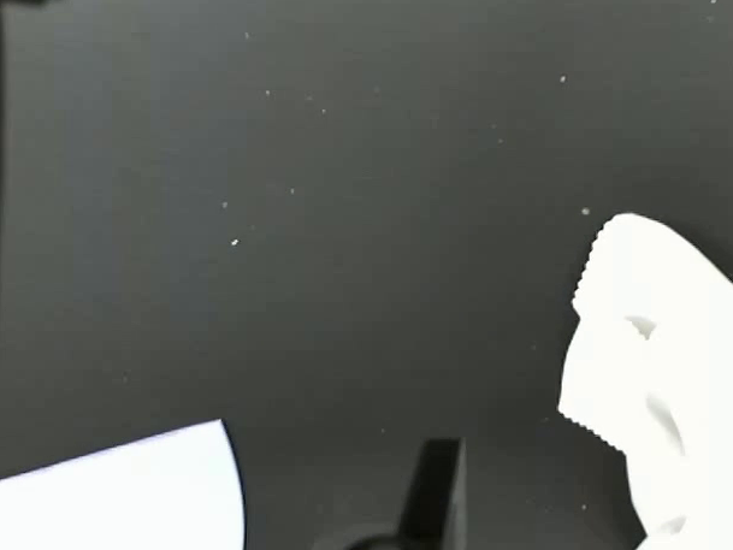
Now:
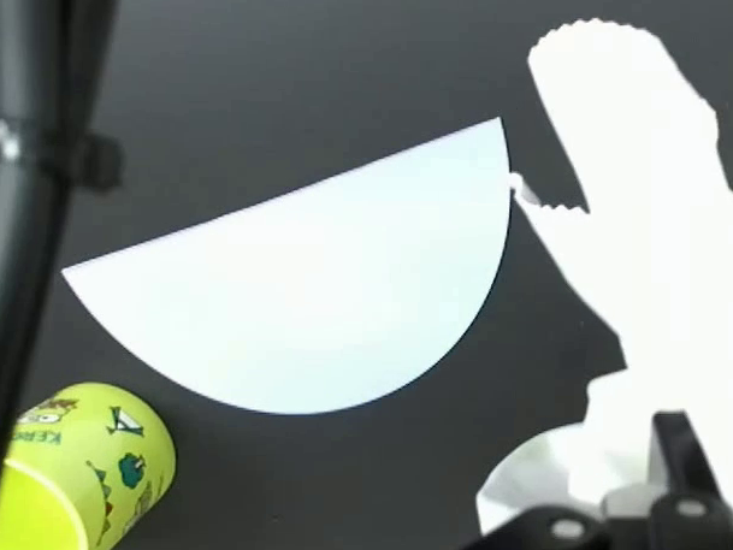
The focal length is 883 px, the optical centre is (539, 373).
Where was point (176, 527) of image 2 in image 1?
out of view
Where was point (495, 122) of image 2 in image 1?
[215, 423]
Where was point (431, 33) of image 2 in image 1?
[120, 315]
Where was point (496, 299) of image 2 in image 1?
out of view
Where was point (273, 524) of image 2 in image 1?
out of view
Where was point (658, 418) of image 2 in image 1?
moved
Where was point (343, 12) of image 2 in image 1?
out of view
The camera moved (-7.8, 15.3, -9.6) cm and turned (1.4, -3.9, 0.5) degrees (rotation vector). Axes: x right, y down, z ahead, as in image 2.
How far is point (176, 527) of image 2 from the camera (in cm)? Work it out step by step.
Same point in image 1: out of view, so can't triangulate
Estimated depth ~ 54.8 cm
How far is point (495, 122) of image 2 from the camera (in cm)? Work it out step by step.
Same point in image 1: (215, 423)
Lens distortion: small
Without the rotation = (215, 423) rotated by (-1.4, 3.9, -0.5) degrees = (282, 446)
Disparity in y = 446 - 122 = 324 px
Pixels from centre = 446 - 373 = 73 px
Depth = (focal length * move down - pixels from centre * move ahead) / disparity = (883 * 15.3 - 73 * (-9.6)) / 324 = (13509.9 - (-700.8)) / 324 = 14210.7 / 324 = 43.9 cm
